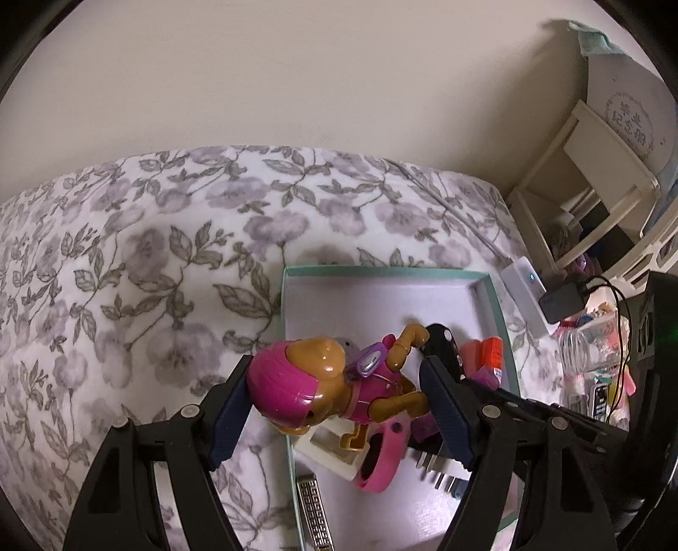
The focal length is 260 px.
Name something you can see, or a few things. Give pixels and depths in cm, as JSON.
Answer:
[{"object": "toy dog", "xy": [326, 390], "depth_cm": 9.2}]

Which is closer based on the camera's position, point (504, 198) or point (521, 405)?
point (521, 405)

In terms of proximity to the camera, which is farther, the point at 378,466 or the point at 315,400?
the point at 378,466

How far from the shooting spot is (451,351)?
21.4 centimetres

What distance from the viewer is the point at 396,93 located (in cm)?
30.1

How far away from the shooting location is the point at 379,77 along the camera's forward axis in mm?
277

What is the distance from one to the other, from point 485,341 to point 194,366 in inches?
10.72

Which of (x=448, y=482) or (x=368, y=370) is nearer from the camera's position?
(x=368, y=370)

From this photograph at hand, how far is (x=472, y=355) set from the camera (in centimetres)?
22.9

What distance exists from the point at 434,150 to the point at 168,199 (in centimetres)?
42.6

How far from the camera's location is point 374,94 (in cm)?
30.2

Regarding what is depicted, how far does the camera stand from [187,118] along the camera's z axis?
0.28 m

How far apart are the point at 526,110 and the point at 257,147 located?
488 mm

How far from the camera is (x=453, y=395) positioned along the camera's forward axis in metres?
0.08

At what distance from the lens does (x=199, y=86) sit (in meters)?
0.25

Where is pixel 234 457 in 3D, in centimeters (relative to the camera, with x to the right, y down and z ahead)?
(-8.6, 13.8, 17.1)

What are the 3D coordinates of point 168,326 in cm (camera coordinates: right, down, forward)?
(-16.0, 3.4, 20.6)

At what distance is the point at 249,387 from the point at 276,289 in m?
0.16
